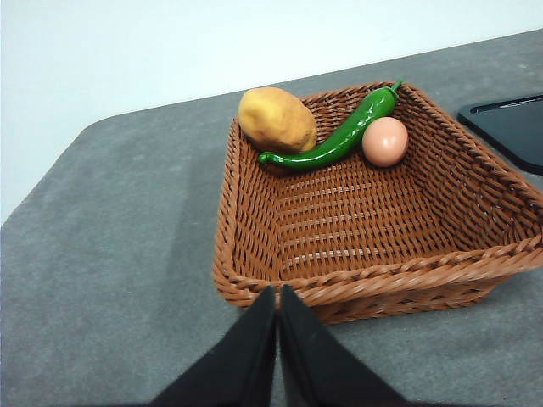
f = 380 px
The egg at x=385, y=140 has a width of 4.1 centimetres.
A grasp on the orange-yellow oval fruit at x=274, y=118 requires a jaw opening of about 7.8 centimetres.
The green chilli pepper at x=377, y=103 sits 39.3 centimetres from the camera.
